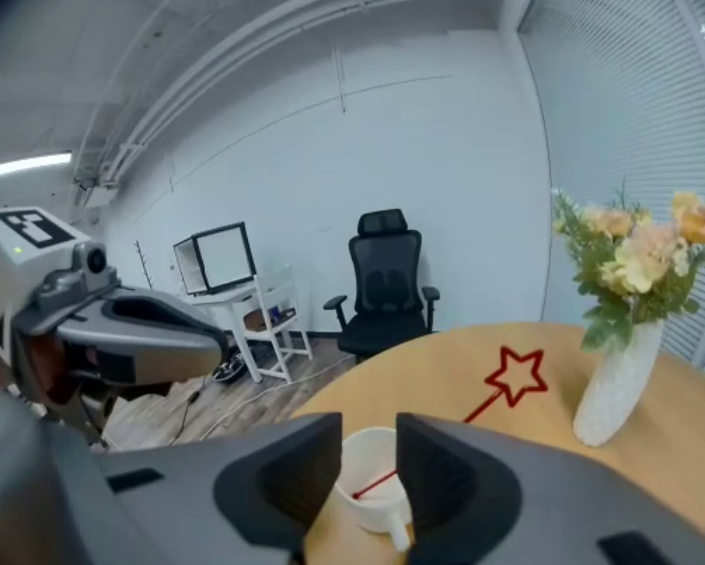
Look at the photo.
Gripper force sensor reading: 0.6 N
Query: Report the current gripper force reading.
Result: 0.6 N
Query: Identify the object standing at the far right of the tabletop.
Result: It is a white textured vase holding a bouquet of flowers.
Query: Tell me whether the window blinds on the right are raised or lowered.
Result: The blinds are lowered.
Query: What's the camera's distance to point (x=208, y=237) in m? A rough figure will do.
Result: approx. 1.4 m
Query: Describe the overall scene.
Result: A robot gripper is positioned over a round wooden table that holds a white mug, a red star-topped wand and a white vase of flowers. Behind the table are a black office chair, a white folding-style chair and a small white table with a black-framed box on it. The room has pale walls, a wood-look floor and exposed pipes along the ceiling.
